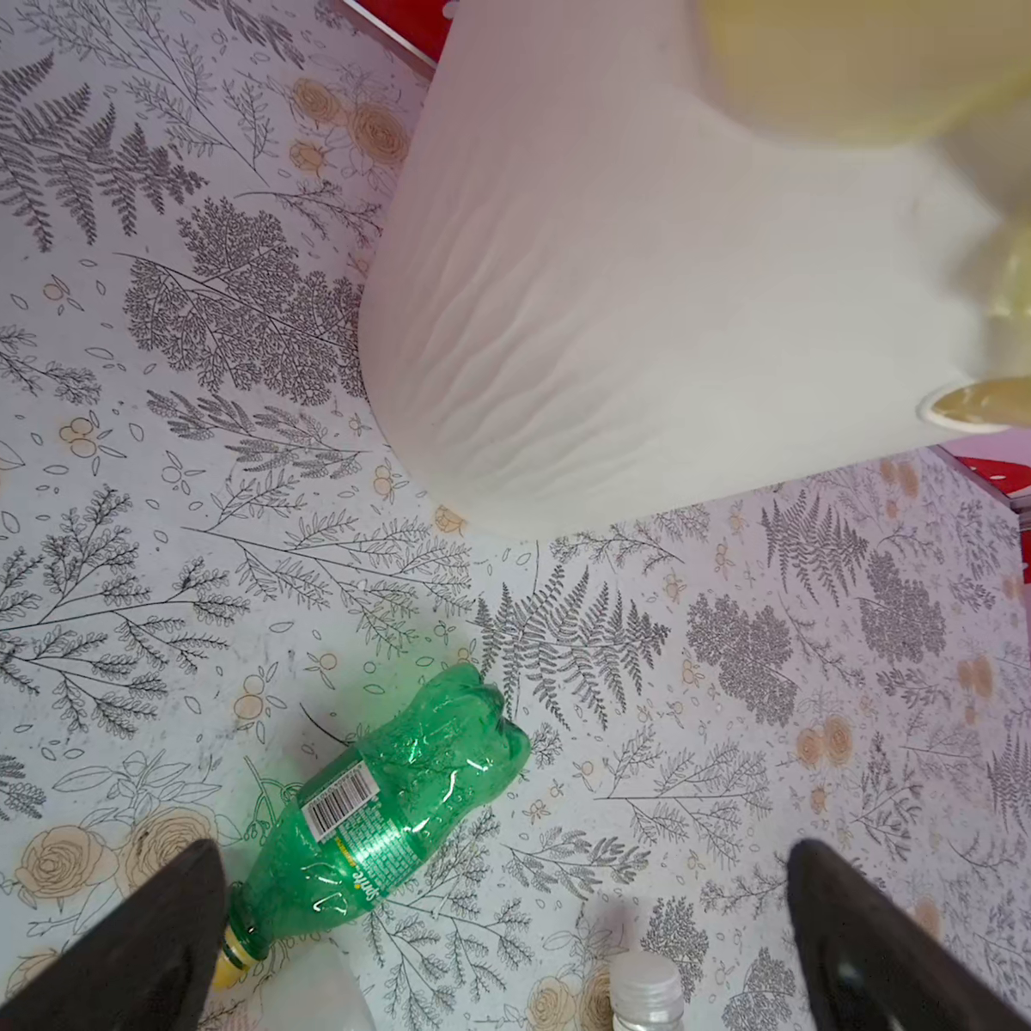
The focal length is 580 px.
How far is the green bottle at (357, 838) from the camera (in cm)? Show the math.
True span ≈ 5.8 cm
Edge pixels: (308, 781), (398, 886)
Apparent span = √((398 − 308)² + (886 − 781)²) = 138 px
Distance from the camera = focal length × true span / apparent span = 580 × 5.8 / 138 = 24.4 cm
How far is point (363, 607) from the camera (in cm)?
32.2
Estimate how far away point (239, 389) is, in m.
0.310
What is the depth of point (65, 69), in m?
0.296
